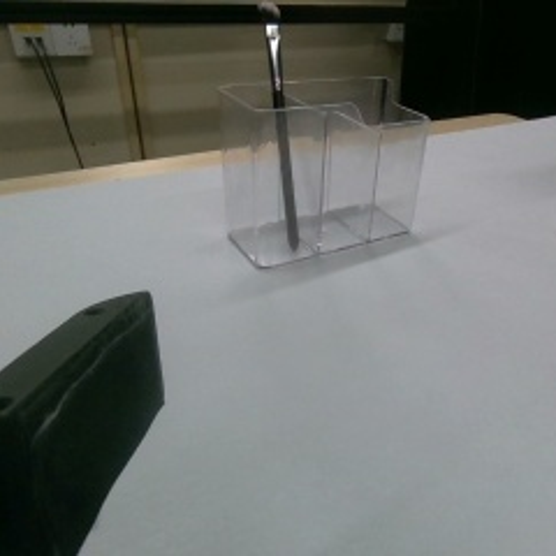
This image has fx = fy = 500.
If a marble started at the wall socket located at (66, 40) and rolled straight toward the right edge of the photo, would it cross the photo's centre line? Yes
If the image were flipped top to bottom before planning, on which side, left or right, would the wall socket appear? Left
